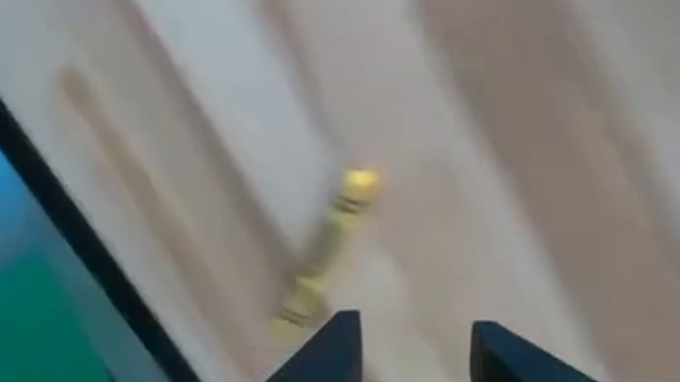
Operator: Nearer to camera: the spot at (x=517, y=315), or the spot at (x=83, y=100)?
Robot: The spot at (x=517, y=315)
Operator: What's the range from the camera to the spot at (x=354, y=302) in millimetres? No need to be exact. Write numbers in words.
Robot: Two hundred thirty-five millimetres
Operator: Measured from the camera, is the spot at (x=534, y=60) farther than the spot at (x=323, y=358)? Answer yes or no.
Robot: Yes
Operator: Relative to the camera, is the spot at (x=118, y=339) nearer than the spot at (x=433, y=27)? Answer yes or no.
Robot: No
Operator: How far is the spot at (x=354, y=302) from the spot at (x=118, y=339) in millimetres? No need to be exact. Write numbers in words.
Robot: One hundred thirty-nine millimetres
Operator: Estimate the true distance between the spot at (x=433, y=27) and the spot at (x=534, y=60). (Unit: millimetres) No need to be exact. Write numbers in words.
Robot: Thirty-one millimetres
